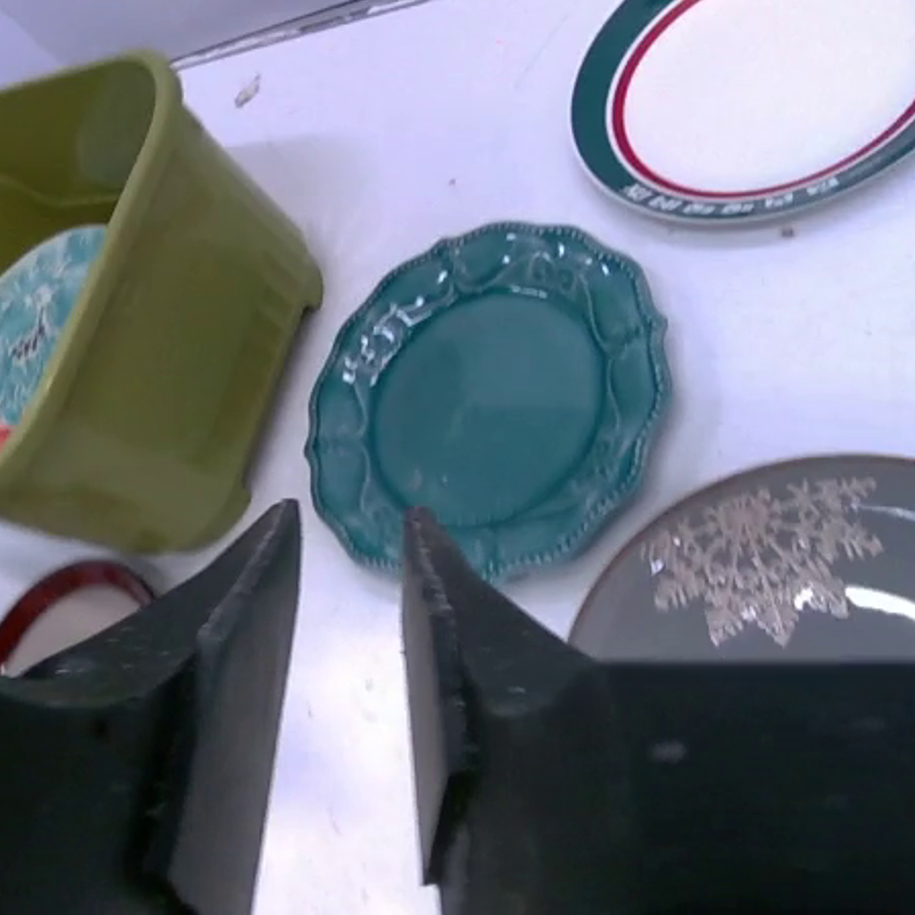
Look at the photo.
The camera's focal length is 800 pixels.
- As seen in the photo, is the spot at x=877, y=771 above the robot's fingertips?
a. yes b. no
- b
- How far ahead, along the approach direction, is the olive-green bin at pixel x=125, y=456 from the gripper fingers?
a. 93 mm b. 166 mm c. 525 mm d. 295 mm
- b
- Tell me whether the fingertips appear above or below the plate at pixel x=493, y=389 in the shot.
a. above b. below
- b
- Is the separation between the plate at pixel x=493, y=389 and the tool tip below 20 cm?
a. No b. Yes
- a
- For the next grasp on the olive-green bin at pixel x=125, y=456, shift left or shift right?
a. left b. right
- a
